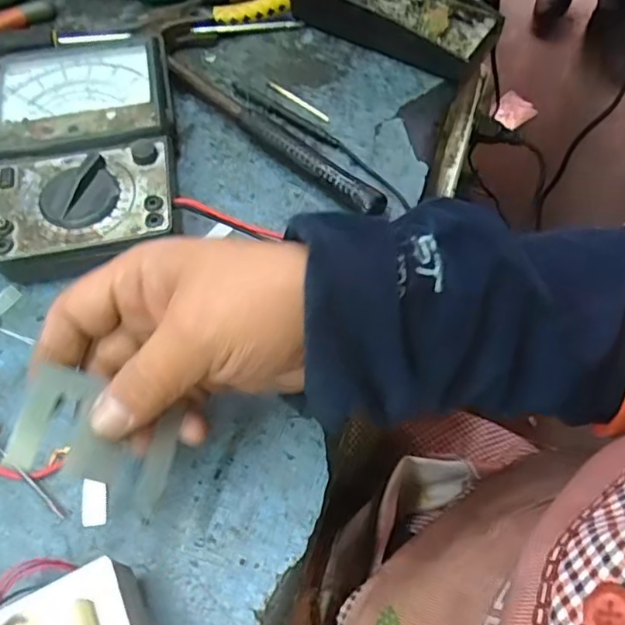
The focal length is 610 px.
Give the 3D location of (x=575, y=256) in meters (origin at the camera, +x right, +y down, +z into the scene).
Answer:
(0.139, -0.030, 0.320)

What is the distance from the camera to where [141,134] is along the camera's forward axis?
15.15 inches

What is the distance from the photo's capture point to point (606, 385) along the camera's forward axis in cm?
32.7

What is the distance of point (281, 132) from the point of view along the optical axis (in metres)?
0.428

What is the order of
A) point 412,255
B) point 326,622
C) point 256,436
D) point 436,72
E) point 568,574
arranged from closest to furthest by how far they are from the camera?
point 568,574
point 412,255
point 256,436
point 326,622
point 436,72

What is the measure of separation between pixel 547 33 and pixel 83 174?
1757 mm

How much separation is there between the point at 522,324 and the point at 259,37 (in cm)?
35.0

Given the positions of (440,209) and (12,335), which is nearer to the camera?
(440,209)

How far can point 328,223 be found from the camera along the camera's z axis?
10.20 inches

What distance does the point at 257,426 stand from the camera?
33.6 cm

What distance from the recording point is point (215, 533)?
1.009ft

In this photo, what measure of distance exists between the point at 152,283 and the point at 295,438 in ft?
0.404

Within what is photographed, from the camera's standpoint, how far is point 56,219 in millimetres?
357

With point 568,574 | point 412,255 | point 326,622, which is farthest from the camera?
point 326,622

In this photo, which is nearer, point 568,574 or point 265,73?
point 568,574

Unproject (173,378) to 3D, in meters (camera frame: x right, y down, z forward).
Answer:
(-0.057, 0.027, 0.250)

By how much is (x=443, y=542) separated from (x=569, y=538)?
0.137 metres

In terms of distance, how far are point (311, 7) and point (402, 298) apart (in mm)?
333

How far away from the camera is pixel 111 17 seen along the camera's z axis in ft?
1.710

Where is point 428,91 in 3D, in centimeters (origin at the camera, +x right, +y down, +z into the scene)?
(8.9, -17.1, 46.7)

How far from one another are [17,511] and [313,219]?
219 mm

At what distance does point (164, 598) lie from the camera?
11.61 inches

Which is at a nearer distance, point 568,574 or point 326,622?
point 568,574
